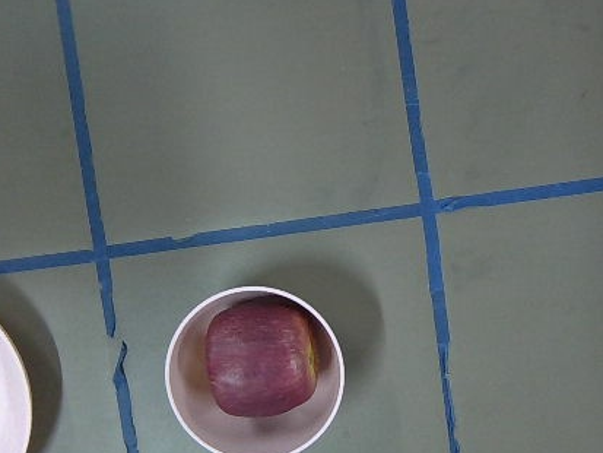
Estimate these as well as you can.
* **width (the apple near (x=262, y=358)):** 7.6 cm
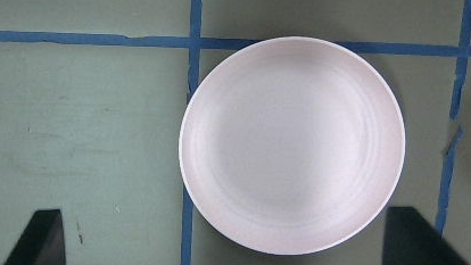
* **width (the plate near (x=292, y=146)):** 19.8 cm
